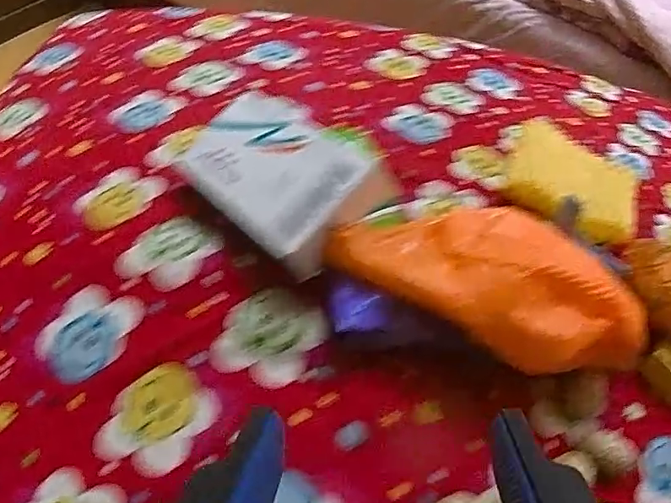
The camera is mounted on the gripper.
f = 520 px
When the purple wrapper at (367, 311) is moved to the yellow wrapper at (570, 176), does it go right or left in the photo?
right
I need the purple wrapper at (367, 311) at the orange bag at (502, 294). Do I move it left or right in the picture?
right
Tell me whether the yellow wrapper at (570, 176) needs to go down or up in the image to reach the orange bag at (502, 294).
down
